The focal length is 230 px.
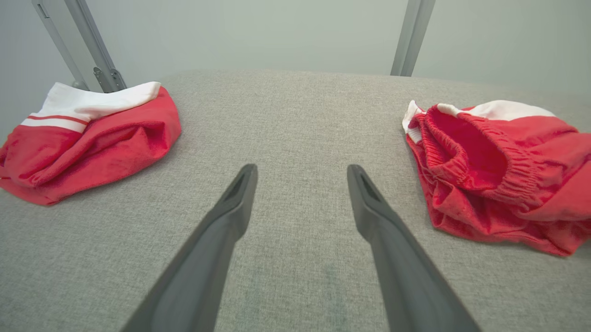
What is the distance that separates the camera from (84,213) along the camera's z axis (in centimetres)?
17.0

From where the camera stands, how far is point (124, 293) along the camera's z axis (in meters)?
0.13

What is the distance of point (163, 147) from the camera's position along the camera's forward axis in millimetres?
202

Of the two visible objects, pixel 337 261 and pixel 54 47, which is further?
pixel 54 47

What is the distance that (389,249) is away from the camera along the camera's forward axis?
7.0cm

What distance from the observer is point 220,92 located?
0.31 metres

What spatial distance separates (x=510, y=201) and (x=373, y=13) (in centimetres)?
58.3

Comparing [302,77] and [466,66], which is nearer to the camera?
[302,77]

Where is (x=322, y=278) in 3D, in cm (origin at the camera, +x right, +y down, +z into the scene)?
(1.7, 7.6, 14.1)

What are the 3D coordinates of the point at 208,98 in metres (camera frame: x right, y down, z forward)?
(-0.114, -0.079, 0.298)

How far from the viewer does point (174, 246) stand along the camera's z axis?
154mm

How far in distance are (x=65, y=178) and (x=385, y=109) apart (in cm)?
32.2

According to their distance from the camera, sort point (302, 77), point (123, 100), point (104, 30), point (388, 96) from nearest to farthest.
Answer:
1. point (123, 100)
2. point (388, 96)
3. point (302, 77)
4. point (104, 30)

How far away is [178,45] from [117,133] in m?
0.59

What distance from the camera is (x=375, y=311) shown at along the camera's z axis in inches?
5.10

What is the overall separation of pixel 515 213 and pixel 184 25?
77.3 cm

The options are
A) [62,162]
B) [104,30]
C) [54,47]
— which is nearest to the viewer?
[62,162]

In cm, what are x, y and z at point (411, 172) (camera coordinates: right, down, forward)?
(10.3, 1.3, 20.0)

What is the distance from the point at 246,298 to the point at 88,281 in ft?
0.34

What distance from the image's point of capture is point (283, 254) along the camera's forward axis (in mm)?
151

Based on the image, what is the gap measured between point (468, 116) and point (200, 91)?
0.31 metres

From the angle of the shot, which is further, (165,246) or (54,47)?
(54,47)

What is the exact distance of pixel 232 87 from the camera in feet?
1.06
